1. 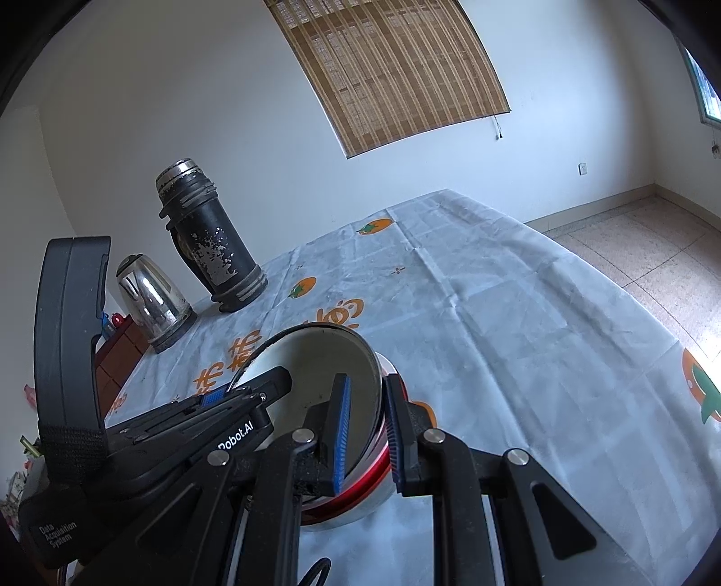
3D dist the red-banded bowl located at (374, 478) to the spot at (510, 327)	181mm.
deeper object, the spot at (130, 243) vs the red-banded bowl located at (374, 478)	The spot at (130, 243).
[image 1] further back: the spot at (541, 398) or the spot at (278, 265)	The spot at (278, 265).
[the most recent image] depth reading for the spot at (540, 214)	1705mm.
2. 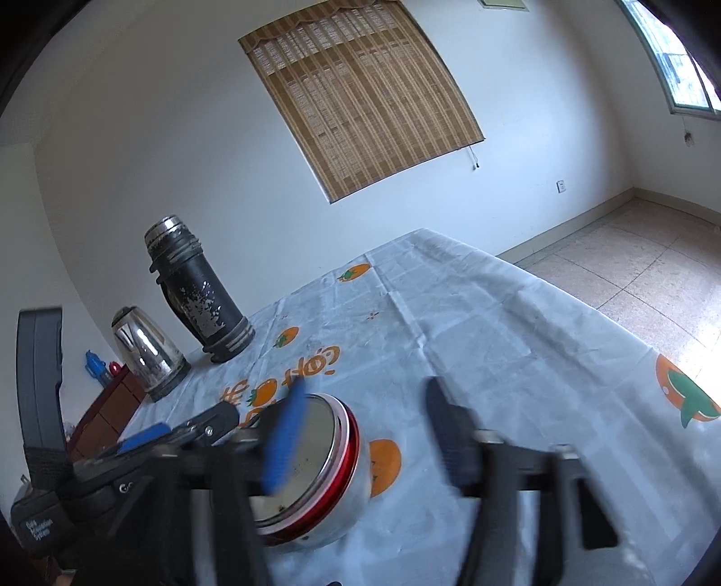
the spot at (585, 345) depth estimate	179mm.
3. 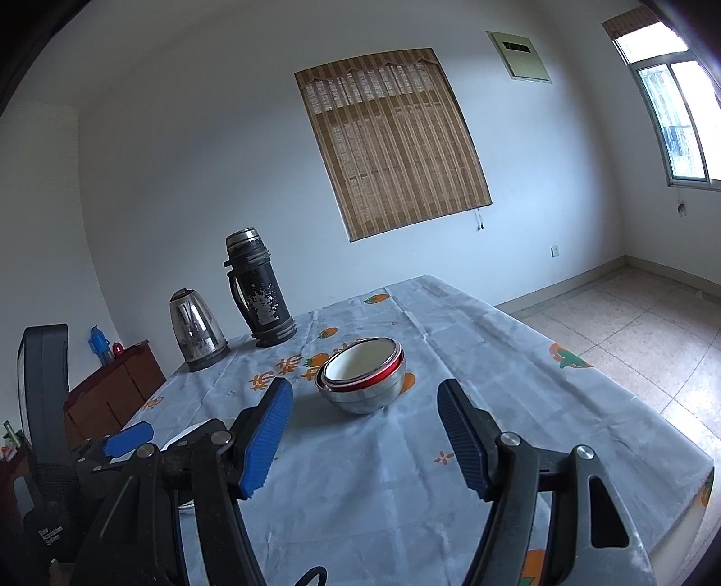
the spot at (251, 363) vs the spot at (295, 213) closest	The spot at (251, 363).
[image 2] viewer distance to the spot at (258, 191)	1583mm.
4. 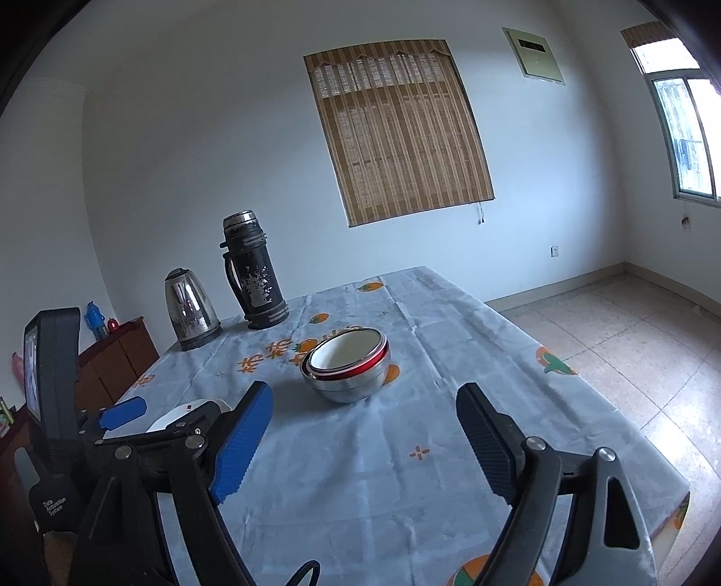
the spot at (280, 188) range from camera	1821mm.
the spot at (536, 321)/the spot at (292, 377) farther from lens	The spot at (536, 321).
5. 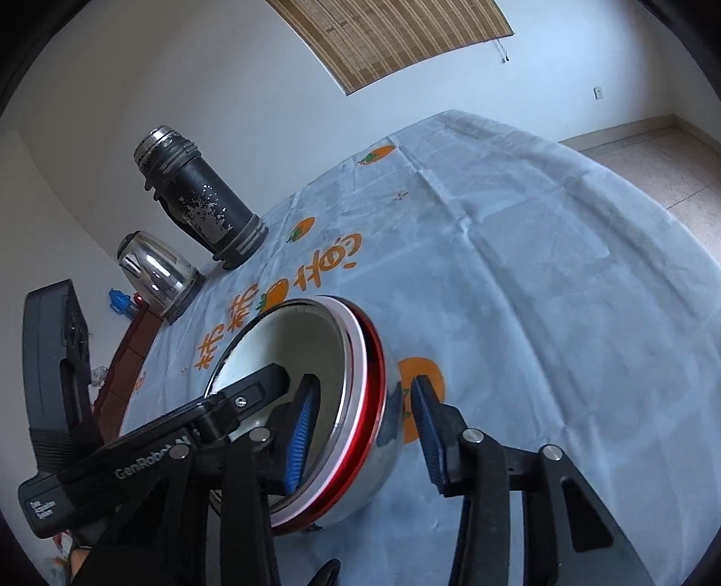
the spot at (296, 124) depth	1356mm.
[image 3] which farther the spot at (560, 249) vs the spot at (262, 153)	The spot at (560, 249).
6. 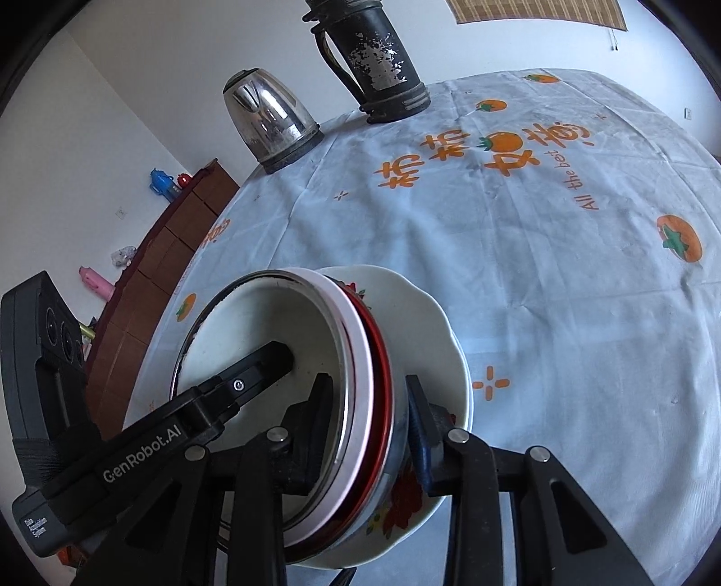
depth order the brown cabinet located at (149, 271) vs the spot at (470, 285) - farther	The brown cabinet located at (149, 271).
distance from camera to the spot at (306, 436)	78mm.
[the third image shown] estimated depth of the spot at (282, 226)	1915mm.
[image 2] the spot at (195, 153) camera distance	1405mm.
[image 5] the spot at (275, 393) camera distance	142mm.
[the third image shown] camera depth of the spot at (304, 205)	1885mm.
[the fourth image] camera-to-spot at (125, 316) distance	2068mm.
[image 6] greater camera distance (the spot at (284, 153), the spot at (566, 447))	The spot at (284, 153).
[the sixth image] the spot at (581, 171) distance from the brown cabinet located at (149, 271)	2148mm.
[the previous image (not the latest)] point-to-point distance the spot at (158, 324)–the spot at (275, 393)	2475mm.
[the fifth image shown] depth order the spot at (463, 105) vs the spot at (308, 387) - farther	The spot at (463, 105).
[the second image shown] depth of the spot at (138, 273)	1681mm.
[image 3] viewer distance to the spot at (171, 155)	1656mm.
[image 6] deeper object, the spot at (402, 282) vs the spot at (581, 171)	The spot at (581, 171).
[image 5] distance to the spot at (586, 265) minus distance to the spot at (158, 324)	-1788mm.
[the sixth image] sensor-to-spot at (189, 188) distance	1820mm.
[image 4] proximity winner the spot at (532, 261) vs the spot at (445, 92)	The spot at (445, 92).
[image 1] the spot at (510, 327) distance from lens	223mm.
